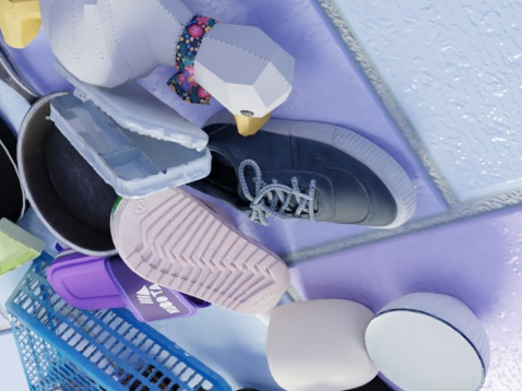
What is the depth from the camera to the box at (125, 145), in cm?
94.1
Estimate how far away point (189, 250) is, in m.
0.99
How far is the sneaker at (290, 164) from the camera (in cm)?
92.2
